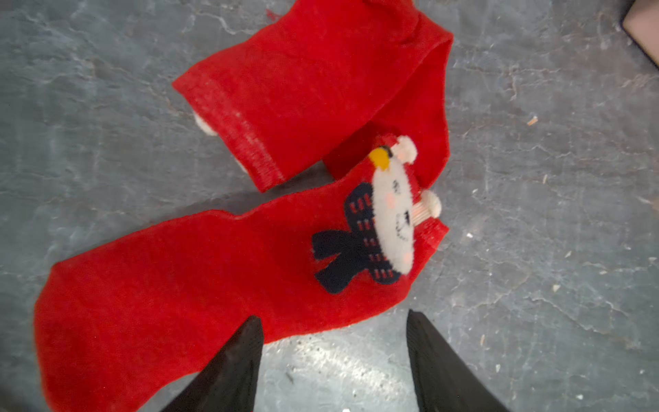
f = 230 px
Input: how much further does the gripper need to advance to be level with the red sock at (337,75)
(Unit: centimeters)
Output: 7.7
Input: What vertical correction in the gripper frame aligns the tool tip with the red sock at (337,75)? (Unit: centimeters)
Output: 8.8 up
